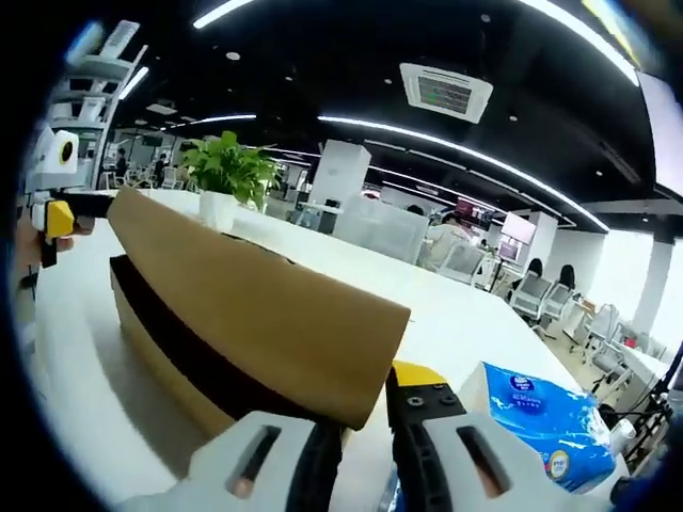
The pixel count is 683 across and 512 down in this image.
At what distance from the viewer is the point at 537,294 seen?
7.012 feet

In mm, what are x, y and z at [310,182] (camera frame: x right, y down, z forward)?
(-1245, -1931, 5337)

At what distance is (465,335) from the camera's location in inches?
17.53

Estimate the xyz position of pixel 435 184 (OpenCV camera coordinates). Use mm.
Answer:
(1780, -1763, 4826)

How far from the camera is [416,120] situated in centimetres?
298.9

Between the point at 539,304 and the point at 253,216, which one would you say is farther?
the point at 539,304

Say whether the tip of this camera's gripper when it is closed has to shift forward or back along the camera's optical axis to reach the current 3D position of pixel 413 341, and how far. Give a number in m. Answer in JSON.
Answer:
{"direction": "forward", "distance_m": 0.244}

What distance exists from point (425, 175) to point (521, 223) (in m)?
2.713

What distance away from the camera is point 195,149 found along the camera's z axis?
540 millimetres

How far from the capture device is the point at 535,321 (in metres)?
2.205

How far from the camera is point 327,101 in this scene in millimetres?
3075

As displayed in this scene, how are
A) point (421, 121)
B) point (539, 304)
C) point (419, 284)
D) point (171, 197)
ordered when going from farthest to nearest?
point (421, 121) → point (539, 304) → point (171, 197) → point (419, 284)

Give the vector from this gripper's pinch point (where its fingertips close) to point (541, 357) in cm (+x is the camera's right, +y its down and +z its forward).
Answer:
(45.7, 19.8, 26.5)

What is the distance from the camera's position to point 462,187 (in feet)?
15.566

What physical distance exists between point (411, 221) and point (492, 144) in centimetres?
299.8

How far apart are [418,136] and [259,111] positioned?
10.821 ft

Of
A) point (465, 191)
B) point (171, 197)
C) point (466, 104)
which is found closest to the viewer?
point (171, 197)

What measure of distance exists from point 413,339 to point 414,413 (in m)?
0.342

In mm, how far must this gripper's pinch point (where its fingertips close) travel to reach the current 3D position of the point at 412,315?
380

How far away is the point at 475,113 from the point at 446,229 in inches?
59.41

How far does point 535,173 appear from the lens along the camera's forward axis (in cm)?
293.2

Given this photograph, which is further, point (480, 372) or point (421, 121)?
point (421, 121)

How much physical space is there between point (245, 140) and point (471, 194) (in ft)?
18.497

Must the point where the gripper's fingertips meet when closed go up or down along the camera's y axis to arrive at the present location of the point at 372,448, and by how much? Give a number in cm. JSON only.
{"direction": "down", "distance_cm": 12.0}

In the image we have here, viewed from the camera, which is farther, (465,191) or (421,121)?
(465,191)

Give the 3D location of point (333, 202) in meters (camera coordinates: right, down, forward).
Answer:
(-0.635, -1.405, 5.353)

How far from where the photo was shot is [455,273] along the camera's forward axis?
2316 mm
